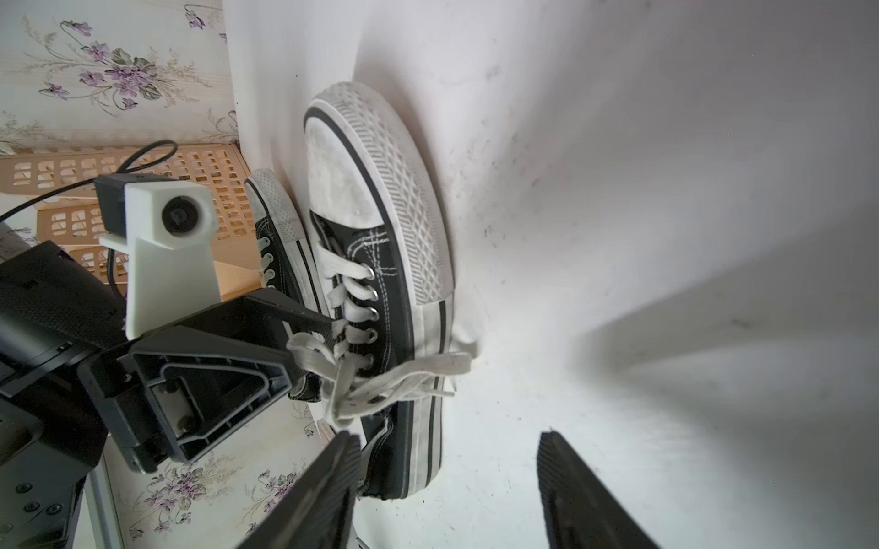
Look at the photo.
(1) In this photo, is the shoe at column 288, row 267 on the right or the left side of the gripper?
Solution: left
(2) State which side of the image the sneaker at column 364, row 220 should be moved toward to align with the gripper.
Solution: right
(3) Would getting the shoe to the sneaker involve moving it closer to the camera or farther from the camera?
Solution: closer
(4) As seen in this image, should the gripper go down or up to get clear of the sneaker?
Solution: down
